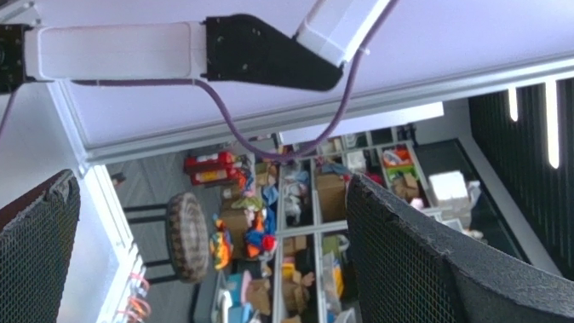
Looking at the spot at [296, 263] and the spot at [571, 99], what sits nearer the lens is the spot at [571, 99].
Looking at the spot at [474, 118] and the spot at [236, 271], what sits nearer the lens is the spot at [236, 271].
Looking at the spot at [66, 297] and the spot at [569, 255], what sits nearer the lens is the spot at [66, 297].
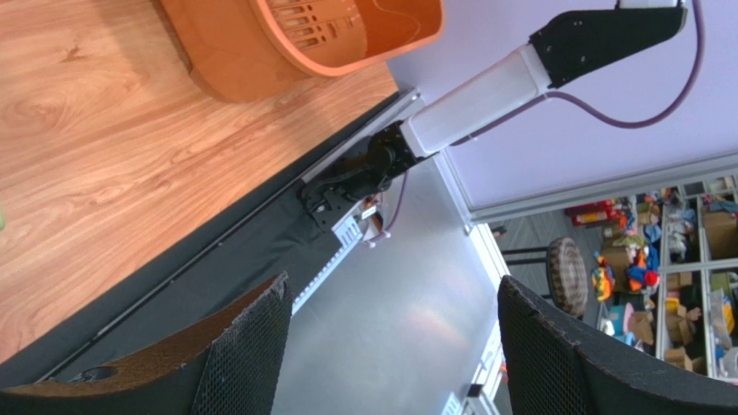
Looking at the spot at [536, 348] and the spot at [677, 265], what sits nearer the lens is the spot at [536, 348].
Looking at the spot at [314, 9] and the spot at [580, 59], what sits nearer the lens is the spot at [580, 59].
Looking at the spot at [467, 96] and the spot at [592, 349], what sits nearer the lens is the spot at [592, 349].
